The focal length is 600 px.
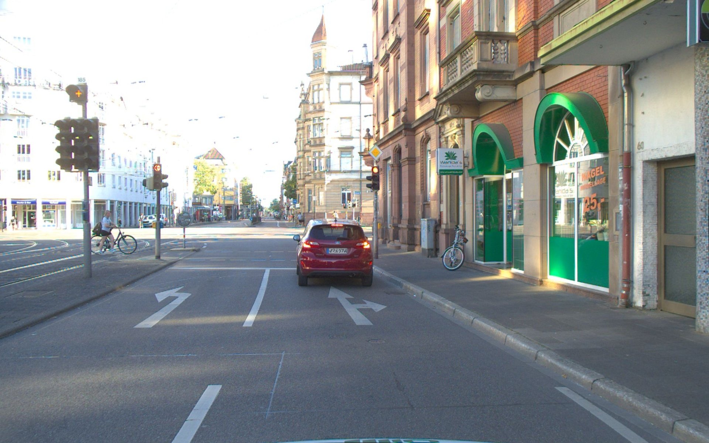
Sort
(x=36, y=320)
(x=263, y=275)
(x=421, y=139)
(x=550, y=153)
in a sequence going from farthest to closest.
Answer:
(x=421, y=139)
(x=263, y=275)
(x=550, y=153)
(x=36, y=320)

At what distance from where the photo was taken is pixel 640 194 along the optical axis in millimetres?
9296

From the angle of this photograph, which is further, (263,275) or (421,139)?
(421,139)

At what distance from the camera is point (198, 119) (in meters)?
27.2

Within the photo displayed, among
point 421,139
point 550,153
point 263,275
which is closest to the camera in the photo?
point 550,153

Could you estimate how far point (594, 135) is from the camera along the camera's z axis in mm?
10043

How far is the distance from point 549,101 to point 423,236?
10069 millimetres

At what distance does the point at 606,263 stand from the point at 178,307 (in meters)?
7.38

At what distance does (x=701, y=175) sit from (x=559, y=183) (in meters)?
4.70

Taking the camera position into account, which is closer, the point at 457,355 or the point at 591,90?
the point at 457,355

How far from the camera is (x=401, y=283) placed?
13889mm

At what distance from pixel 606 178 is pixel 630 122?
1176mm

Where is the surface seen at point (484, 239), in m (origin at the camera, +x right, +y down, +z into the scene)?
(3.42, 0.57, 16.40)

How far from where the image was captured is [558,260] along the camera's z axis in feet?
39.2

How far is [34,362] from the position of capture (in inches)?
244

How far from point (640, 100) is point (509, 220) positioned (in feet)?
22.1

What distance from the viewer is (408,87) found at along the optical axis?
2355 centimetres

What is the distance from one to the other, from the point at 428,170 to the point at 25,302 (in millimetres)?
15596

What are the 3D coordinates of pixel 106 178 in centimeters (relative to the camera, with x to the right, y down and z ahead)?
(-3190, -478, 7504)

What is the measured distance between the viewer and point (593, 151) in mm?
10198

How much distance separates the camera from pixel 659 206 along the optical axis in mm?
9228

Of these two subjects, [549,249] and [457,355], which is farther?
[549,249]

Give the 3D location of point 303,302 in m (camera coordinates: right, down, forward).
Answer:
(-1.03, 1.47, 10.88)
